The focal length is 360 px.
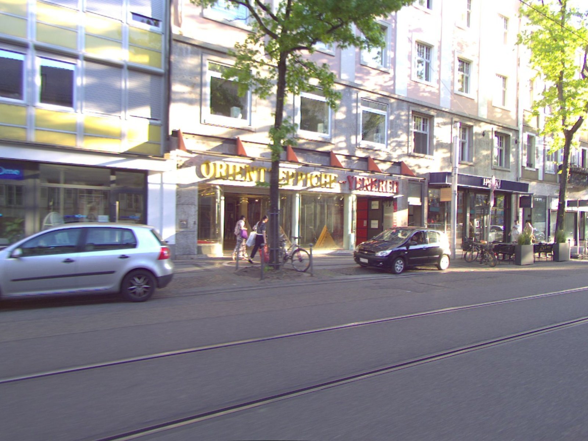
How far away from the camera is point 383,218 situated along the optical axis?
19.4m

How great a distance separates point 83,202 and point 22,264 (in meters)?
8.31

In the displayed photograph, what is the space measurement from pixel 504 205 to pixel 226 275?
2236 centimetres

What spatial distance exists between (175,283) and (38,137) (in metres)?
6.57

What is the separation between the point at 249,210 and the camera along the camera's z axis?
73.7 feet

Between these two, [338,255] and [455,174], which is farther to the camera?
[455,174]

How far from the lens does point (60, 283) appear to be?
622 cm

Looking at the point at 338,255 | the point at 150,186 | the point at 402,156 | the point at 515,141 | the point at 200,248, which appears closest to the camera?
the point at 150,186

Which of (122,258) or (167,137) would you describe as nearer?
(122,258)

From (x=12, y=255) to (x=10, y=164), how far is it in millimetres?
6106

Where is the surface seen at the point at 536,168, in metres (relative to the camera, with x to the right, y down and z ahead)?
(17.40, -3.57, 27.14)

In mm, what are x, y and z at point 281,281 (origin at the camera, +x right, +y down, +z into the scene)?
(-336, 1505, 9325)

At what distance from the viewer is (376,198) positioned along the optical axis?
65.1ft

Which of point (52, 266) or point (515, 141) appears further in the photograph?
point (515, 141)

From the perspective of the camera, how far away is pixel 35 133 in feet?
34.6

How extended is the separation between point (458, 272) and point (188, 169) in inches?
389

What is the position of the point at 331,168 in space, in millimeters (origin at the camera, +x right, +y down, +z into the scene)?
(1726, -2318, 16841)

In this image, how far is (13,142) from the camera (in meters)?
10.0

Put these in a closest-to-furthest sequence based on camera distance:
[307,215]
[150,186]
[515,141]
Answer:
[150,186], [307,215], [515,141]

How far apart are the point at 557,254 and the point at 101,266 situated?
775 inches

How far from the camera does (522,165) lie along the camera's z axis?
26096 mm

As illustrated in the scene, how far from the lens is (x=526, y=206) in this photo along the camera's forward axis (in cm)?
2816

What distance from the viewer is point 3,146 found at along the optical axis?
989cm
